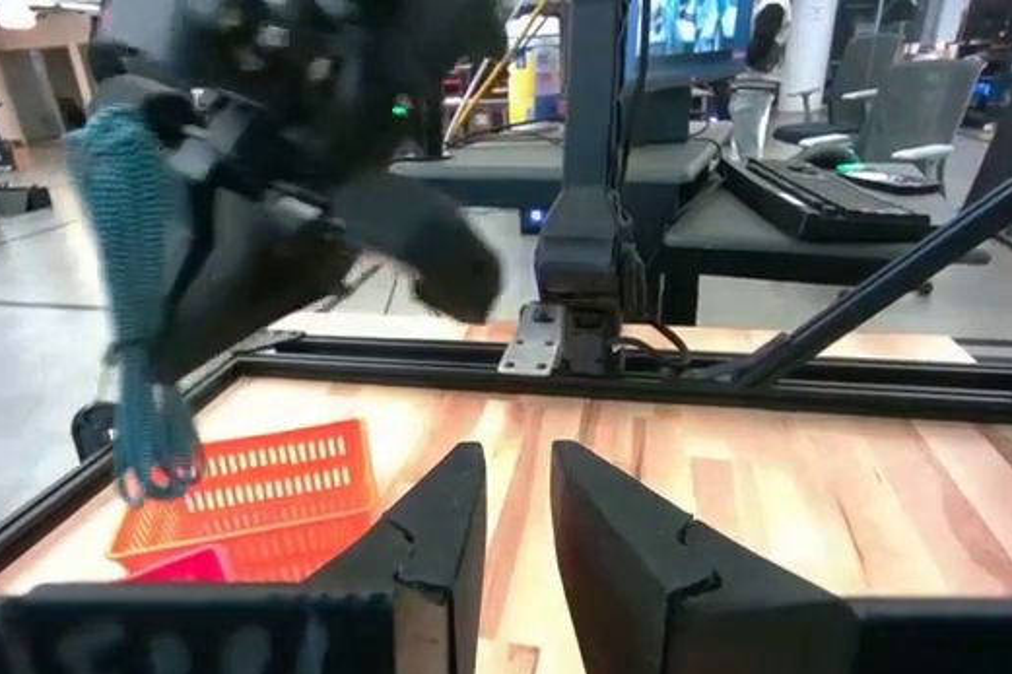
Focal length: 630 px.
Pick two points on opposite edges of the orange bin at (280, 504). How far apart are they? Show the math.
True size: about 15.7 cm
Opposite edges: (117, 534), (376, 492)
Size in the image = sqrt((376 - 117)^2 + (534 - 492)^2) = 262 px
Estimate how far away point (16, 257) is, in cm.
491.6
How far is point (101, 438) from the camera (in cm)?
56.0
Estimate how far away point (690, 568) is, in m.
0.063
